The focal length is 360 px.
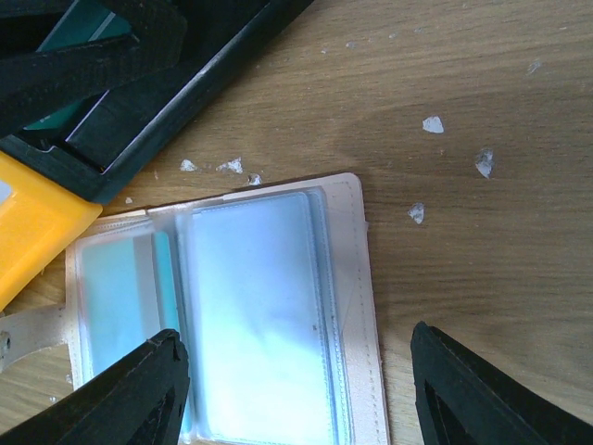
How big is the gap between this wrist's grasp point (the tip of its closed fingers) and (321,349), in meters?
0.047

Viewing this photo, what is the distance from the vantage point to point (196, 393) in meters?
0.160

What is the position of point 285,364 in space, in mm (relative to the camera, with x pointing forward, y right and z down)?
(144, -5, 56)

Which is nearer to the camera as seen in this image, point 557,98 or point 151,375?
point 151,375

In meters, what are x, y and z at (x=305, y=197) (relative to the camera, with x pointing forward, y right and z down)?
(0.142, 0.003, -0.011)

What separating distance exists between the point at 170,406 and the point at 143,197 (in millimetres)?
112

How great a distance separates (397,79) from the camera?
130 mm

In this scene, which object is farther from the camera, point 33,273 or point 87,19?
point 33,273

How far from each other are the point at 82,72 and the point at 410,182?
103 millimetres

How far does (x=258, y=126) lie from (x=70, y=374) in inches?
6.51

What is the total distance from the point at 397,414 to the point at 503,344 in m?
0.044

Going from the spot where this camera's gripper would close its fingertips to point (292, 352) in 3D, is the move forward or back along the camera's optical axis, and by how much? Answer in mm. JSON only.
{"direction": "forward", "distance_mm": 48}

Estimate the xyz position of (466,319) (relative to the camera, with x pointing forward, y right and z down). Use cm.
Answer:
(12.1, 5.7, 3.2)

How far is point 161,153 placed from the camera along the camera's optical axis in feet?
0.560

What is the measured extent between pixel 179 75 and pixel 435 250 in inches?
4.46

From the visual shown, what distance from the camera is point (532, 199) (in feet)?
0.375

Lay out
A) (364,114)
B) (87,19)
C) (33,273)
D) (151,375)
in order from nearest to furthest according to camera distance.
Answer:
1. (151,375)
2. (87,19)
3. (364,114)
4. (33,273)

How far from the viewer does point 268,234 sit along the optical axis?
0.149 m

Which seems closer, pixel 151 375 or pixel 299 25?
pixel 151 375

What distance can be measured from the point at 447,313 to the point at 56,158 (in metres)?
0.158

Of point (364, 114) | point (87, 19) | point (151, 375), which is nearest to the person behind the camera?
point (151, 375)

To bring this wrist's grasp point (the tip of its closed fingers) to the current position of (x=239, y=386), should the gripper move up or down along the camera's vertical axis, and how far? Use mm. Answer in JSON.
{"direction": "down", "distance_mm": 35}

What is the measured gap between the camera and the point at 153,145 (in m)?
0.148

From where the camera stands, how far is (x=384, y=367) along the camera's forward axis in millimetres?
131

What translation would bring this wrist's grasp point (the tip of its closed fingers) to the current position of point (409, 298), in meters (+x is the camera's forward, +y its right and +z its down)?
(0.032, 0.039, -0.007)

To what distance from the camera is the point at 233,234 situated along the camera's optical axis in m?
0.155

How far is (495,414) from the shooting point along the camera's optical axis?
61 mm
